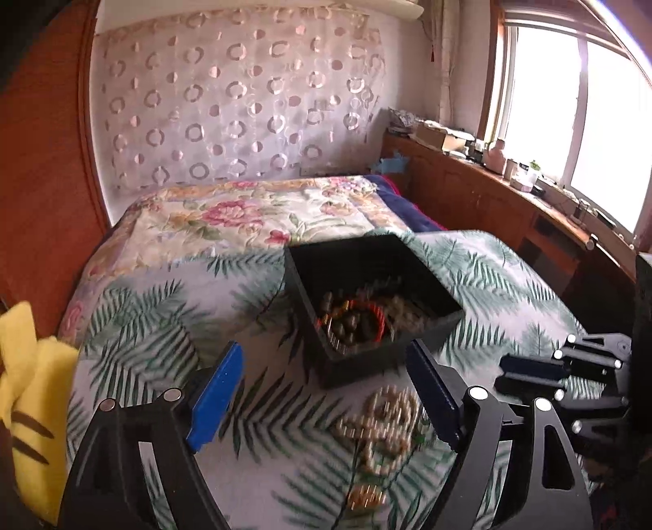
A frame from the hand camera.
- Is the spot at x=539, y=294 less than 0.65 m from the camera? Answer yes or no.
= Yes
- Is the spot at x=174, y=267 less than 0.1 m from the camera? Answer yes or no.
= No
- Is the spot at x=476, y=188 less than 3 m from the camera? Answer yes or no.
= Yes
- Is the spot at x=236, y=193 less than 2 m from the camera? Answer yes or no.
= Yes
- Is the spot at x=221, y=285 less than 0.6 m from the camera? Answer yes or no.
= Yes
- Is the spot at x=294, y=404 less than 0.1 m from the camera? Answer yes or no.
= No
